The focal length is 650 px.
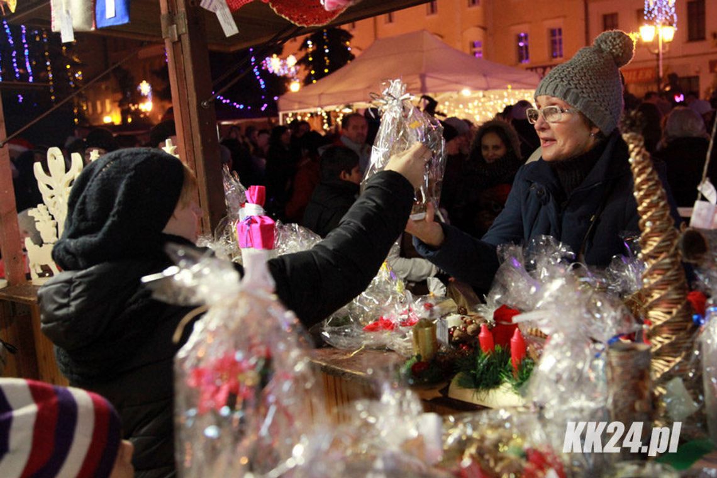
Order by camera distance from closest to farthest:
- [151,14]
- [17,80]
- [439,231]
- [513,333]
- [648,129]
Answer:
1. [513,333]
2. [439,231]
3. [151,14]
4. [648,129]
5. [17,80]

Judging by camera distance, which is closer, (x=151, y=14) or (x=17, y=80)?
(x=151, y=14)

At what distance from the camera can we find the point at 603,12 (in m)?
26.5

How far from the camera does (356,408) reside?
1049 mm

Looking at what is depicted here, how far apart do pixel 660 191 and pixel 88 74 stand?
1763cm

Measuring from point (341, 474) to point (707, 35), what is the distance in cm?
2930

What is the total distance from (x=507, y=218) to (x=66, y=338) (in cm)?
191

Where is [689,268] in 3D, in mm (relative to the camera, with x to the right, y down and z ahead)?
(1079, 98, 2133)

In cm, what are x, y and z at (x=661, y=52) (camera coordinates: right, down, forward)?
(1094, -672, 2355)

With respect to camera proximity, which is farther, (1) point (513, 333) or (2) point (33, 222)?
(2) point (33, 222)

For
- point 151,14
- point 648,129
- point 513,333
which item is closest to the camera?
point 513,333

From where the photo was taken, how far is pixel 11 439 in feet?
3.67

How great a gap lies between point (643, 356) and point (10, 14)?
4290 mm

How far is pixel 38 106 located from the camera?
9.60 metres

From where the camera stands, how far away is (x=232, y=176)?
4.03 meters

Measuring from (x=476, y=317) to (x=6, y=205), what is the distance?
338 cm

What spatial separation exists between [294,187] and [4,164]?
9.68ft

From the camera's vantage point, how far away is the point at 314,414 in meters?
1.07

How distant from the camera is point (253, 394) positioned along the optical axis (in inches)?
40.5

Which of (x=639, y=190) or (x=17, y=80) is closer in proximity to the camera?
(x=639, y=190)

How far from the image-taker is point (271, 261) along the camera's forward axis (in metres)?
1.73

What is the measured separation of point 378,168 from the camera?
104 inches

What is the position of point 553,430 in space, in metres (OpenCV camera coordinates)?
(0.37, 0.36, 1.23)
